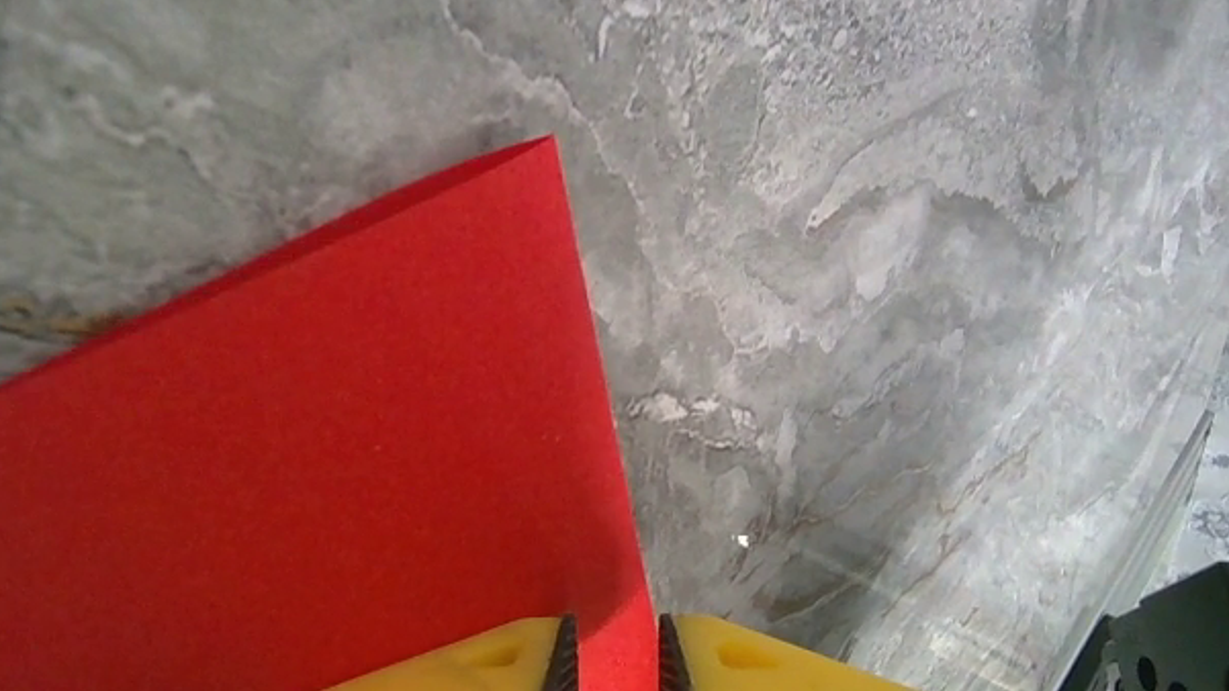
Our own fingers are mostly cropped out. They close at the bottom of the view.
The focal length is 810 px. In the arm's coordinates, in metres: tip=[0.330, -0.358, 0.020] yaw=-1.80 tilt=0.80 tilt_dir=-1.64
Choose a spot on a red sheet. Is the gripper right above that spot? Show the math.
Red sheet: pixel (338, 463)
Where the gripper would land: (585, 637)
Error right in the picture: about -0.029 m
Error up in the picture: about 0.034 m
Picture right, in the arm's axes = (cos(yaw), sin(yaw)) = (cos(-1.80), sin(-1.80)) = (-0.227, -0.974)
Picture up, in the arm's axes = (-sin(yaw), cos(yaw)) = (0.974, -0.227)
Move = error right * picture right + error up * picture up = -0.029 * (-0.227, -0.974) + 0.034 * (0.974, -0.227) = (0.040, 0.021) m
Target = tip + move = (0.330, -0.358) + (0.040, 0.021) = (0.370, -0.337) m
Length of the move = sqrt(0.040^2 + 0.021^2) = 0.045 m
Lined up (within 0.02 m)? 0.045 >= 0.02, so no
